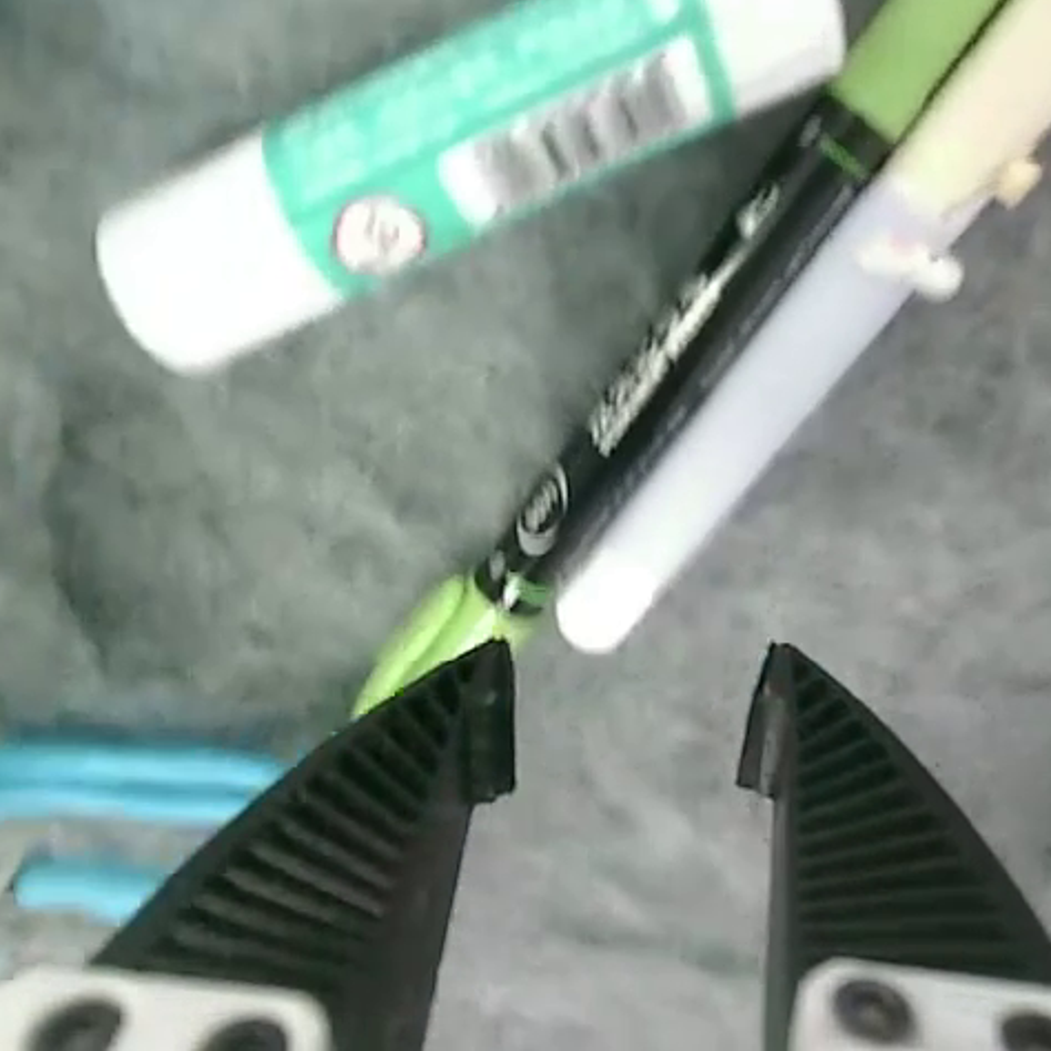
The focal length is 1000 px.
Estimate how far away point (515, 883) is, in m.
0.177
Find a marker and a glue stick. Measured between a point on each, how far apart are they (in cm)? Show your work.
Marker: at (923, 29), depth ≈ 11.2 cm
Glue stick: at (559, 92), depth ≈ 10.3 cm
Offset in the image plane ≈ 4.2 cm
Depth offset = 11.2 - 10.3 = 0.9 cm
Total distance = √(offset in the image plane² + depth offset²) = √(4.2² + 0.9²) = 4.3 cm
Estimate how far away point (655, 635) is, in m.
0.155
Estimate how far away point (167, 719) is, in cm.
16.4
